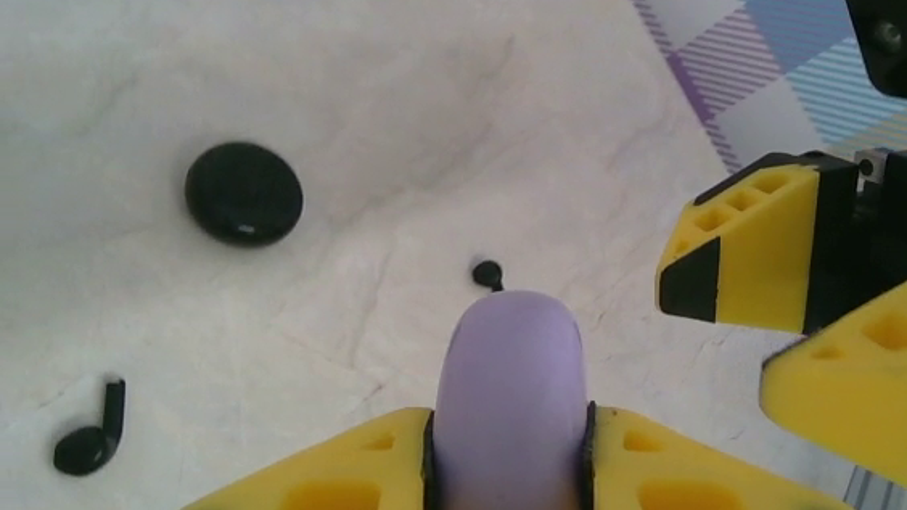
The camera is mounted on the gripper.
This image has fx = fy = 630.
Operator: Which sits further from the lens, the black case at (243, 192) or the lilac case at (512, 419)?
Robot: The black case.
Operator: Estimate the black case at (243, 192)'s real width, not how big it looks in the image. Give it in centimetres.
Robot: 4.8 cm.
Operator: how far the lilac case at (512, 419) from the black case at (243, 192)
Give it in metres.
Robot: 0.226 m.
